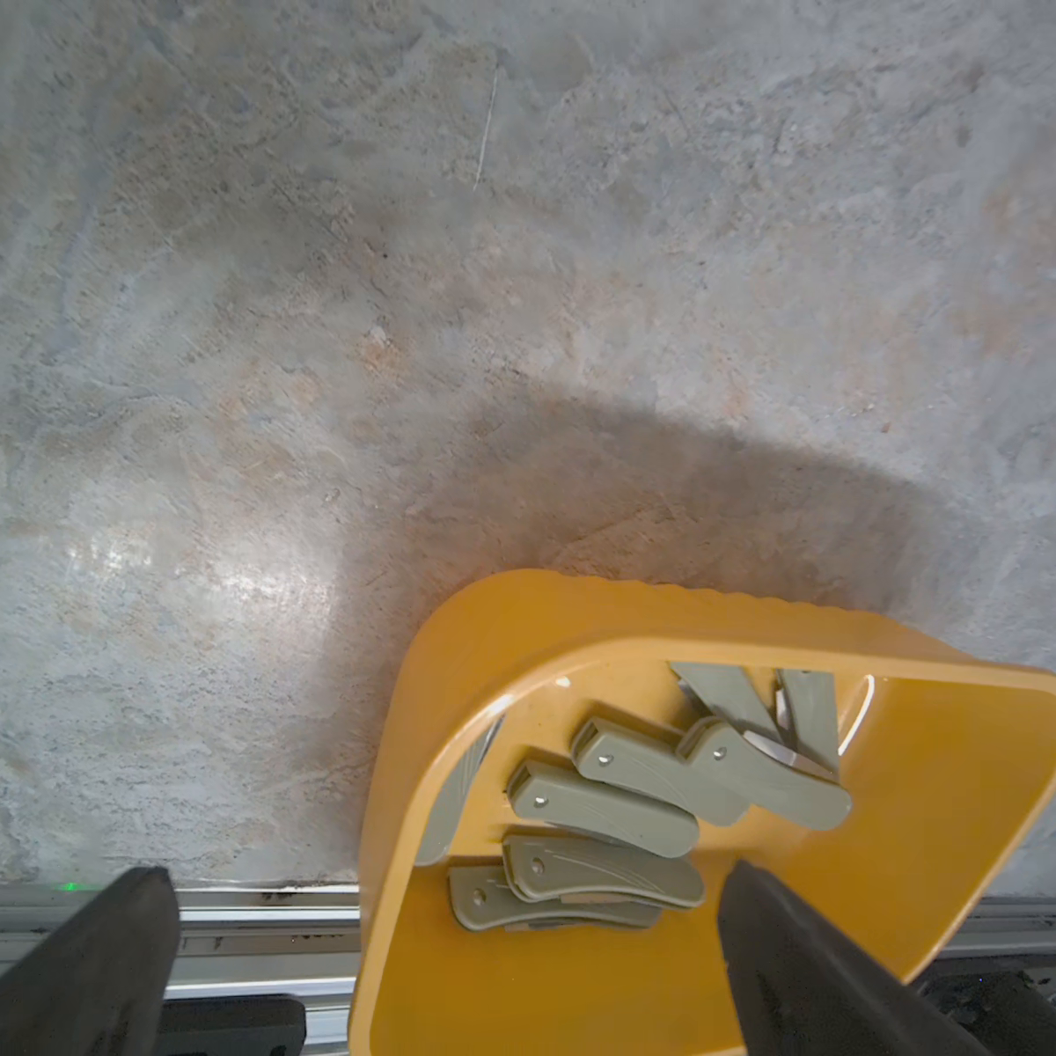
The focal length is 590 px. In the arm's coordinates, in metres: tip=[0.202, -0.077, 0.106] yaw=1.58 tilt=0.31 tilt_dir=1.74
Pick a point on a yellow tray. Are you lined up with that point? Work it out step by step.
Yellow tray: at (892, 885)
Where the gripper would land: (355, 599)
Gap right in the image ~ 0.206 m
Gap up in the image ~ -0.133 m
Image right, in the arm's axes = (cos(yaw), sin(yaw)) = (cos(1.58), sin(1.58)) = (-0.009, 1.000)
Image up, in the arm's axes = (-sin(yaw), cos(yaw)) = (-1.000, -0.009)
Move = gap right * image right + gap up * image up = 0.206 * (-0.009, 1.000) + (-0.133) * (-1.000, -0.009) = (0.131, 0.207) m
Goal = tip + move = (0.202, -0.077) + (0.131, 0.207) = (0.333, 0.130) m
Distance to move = sqrt(0.131**2 + 0.207**2) = 0.245 m
Lined up (within 0.02 m)? 0.245 >= 0.02, so no
